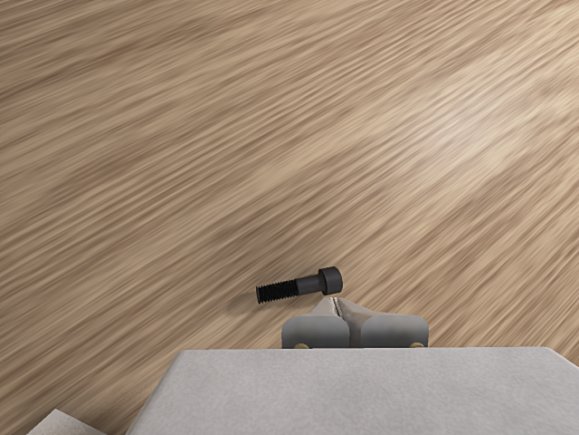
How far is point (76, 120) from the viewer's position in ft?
0.58

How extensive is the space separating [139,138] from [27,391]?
0.16 m

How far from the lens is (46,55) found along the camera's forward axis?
0.583 feet

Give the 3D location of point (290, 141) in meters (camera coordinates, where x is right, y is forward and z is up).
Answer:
(0.001, 0.206, 0.058)

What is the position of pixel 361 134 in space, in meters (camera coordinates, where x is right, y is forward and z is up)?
(0.058, 0.219, 0.067)

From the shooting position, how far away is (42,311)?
6.34 inches

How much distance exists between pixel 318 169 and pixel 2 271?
21.0cm

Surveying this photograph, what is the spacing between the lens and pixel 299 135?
0.21 m

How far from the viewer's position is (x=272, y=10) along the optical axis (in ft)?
0.71

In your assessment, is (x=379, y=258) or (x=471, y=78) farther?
(x=471, y=78)

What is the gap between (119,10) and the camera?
0.626ft

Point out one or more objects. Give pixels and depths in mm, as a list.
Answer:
- bolt [303, 285]: 180 mm

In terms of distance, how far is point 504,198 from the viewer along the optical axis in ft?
0.79

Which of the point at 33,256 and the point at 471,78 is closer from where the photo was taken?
the point at 33,256

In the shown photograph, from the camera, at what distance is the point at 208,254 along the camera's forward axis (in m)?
0.18

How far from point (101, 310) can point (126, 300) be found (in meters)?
0.01

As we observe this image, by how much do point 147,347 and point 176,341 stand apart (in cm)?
1.7
